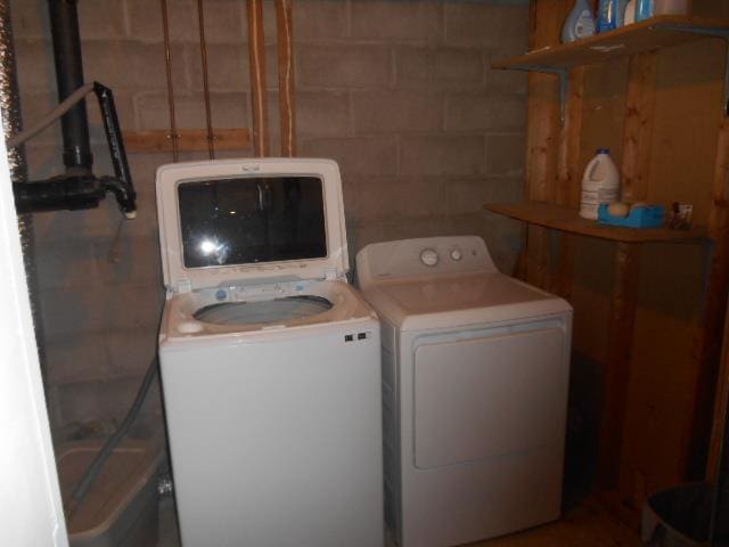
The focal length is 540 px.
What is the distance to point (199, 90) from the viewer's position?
6.76 feet

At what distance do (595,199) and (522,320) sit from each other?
493 millimetres

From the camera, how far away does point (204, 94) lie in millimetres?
2062

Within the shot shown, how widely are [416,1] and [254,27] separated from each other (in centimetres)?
66

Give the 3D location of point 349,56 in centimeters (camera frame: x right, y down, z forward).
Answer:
(-6, -86, 216)

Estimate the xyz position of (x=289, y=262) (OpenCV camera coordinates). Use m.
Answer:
(-0.26, -0.04, 1.88)

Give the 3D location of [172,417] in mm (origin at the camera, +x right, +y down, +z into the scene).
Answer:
(-513, 385, 1457)

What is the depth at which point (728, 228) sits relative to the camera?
1.50 meters

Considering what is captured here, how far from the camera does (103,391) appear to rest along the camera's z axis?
86.4 inches

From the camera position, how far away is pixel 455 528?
1848 millimetres

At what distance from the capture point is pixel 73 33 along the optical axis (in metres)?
1.82

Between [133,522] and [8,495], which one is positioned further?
[133,522]

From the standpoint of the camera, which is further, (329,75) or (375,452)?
(329,75)

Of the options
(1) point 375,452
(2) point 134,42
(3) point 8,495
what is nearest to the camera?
(3) point 8,495

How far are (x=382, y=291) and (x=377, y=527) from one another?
0.78 m

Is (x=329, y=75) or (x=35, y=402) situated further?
(x=329, y=75)

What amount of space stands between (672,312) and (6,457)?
1.83 meters

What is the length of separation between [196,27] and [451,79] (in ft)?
3.38

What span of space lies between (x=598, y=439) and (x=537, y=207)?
966mm

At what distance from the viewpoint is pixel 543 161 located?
236 centimetres

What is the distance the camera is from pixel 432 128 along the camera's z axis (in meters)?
2.32

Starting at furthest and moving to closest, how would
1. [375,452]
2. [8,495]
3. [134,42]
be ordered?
[134,42] → [375,452] → [8,495]

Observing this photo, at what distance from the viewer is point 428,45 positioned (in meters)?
2.24
